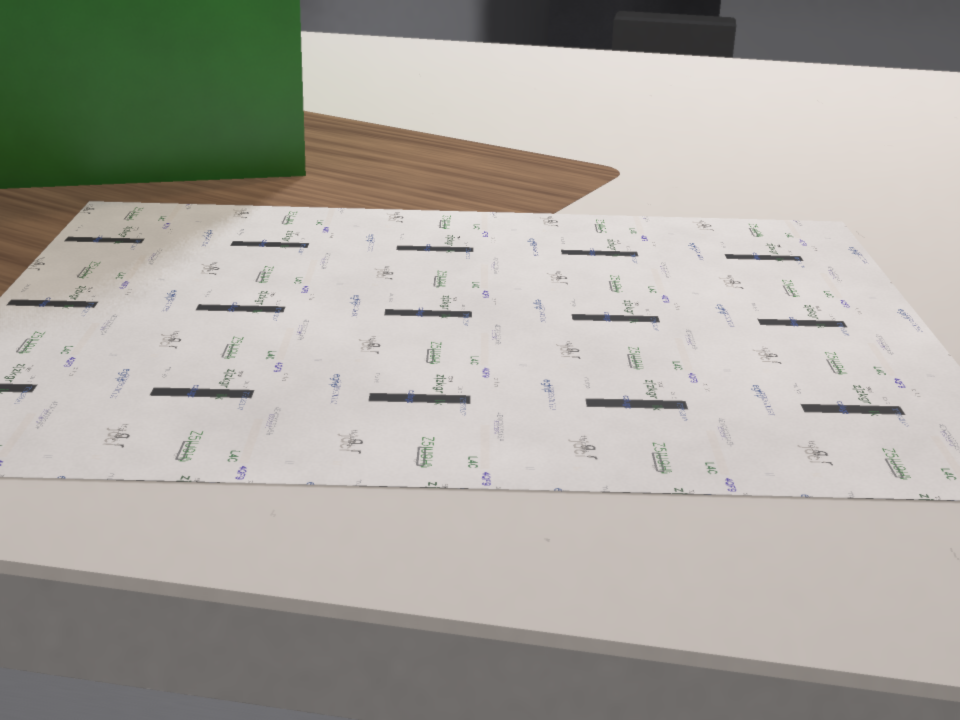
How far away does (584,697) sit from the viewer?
25.2 cm

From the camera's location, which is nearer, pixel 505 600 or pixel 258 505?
pixel 505 600

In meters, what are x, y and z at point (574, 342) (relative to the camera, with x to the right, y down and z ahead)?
(0.029, -0.005, 0.378)

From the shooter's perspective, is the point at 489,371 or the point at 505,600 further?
the point at 489,371

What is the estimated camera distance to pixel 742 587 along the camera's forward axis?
0.265m

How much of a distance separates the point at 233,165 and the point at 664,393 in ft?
0.809

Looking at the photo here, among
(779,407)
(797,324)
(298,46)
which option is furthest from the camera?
(298,46)

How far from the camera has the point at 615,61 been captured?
760 mm

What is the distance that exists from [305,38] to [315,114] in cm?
19.9

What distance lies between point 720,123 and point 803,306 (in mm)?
243

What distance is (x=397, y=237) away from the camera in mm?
459

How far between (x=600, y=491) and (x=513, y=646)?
0.060 metres

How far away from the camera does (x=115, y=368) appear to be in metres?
0.353

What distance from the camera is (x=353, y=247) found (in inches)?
17.63

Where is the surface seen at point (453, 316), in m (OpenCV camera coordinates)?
(-0.008, -0.014, 0.393)

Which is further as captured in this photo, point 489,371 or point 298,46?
point 298,46

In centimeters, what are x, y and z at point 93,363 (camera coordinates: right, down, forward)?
(-11.1, 0.1, 35.5)

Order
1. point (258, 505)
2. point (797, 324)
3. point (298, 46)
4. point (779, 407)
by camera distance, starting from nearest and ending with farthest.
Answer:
point (258, 505) < point (779, 407) < point (797, 324) < point (298, 46)

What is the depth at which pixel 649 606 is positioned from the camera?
0.258m

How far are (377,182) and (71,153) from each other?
124 millimetres

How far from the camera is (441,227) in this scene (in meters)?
0.470

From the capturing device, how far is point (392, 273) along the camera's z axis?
1.396 feet

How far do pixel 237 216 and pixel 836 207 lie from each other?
0.792 feet
